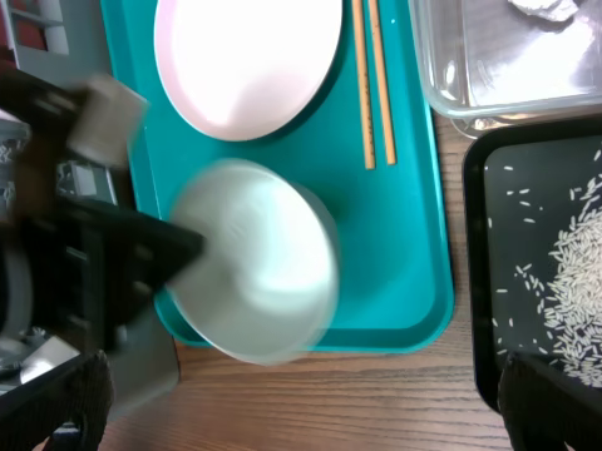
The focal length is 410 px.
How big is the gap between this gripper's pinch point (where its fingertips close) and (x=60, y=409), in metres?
0.05

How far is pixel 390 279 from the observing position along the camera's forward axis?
0.32 metres

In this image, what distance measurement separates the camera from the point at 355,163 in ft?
1.06

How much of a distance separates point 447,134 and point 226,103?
194mm

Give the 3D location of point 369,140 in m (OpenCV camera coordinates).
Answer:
(0.052, -0.065, 0.311)

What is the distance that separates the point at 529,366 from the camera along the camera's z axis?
83 mm

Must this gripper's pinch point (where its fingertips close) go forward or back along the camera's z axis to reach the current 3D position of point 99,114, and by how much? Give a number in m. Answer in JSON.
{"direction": "forward", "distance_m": 0.100}

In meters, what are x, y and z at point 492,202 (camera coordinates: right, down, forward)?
(0.133, -0.016, 0.281)

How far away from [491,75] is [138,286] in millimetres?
254

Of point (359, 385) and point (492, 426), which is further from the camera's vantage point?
point (359, 385)

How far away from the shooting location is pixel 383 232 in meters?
0.32

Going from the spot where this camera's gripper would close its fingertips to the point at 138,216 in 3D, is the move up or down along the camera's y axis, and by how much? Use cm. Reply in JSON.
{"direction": "up", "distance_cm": 3.9}

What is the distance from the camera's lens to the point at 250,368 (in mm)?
404

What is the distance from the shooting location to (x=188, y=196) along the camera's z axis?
260 millimetres

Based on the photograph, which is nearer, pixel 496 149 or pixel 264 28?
pixel 496 149

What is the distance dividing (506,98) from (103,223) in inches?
10.02

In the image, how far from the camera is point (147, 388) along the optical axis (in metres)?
0.42

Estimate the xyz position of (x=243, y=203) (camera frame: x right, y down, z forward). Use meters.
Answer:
(-0.038, -0.015, 0.272)

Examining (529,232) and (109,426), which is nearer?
(529,232)

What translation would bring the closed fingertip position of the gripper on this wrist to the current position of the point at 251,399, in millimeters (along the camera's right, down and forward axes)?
(-50, 140, 314)

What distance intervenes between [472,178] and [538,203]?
4.5 cm

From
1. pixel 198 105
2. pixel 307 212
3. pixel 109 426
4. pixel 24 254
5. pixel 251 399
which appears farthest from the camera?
pixel 109 426

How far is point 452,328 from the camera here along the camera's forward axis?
1.002 ft

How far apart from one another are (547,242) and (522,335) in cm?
6.8

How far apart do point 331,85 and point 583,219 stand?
20.2 cm

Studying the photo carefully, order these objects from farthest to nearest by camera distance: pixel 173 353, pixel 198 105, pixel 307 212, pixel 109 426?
1. pixel 109 426
2. pixel 173 353
3. pixel 198 105
4. pixel 307 212

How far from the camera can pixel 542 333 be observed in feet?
0.91
